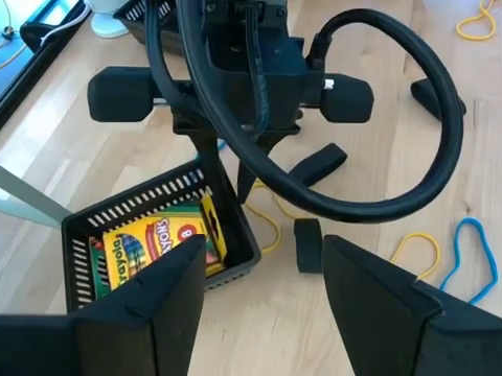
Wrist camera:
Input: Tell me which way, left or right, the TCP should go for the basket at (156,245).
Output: Left, as far as I can tell.
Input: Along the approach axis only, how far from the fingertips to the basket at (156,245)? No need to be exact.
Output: It's 17 centimetres.
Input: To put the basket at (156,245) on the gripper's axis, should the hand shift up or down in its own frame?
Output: It's down in the gripper's frame.
